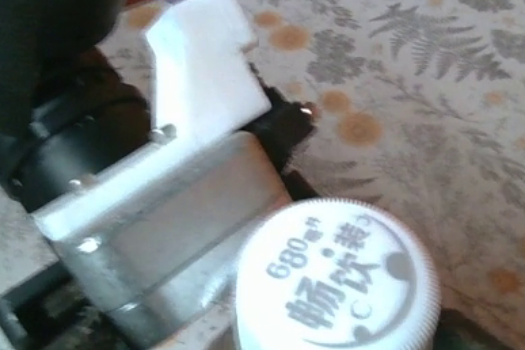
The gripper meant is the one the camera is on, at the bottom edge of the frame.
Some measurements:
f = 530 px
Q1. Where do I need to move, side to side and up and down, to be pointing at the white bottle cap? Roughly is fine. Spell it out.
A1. right: one centimetre, up: two centimetres

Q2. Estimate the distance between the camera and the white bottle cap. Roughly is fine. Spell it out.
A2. seven centimetres

